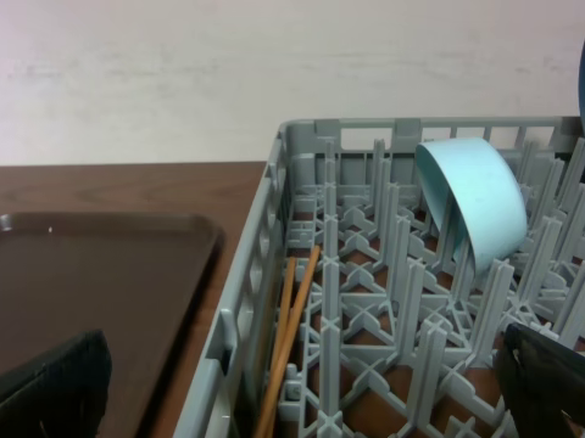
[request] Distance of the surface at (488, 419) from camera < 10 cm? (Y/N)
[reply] N
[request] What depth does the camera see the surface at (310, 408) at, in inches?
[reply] ~9.9 in
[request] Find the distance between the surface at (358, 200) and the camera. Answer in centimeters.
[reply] ~46.8 cm
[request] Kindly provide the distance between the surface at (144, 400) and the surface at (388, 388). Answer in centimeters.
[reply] ~16.2 cm
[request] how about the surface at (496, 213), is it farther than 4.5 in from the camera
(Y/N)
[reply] Y
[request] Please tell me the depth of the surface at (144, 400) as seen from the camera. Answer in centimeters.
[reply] ~26.6 cm
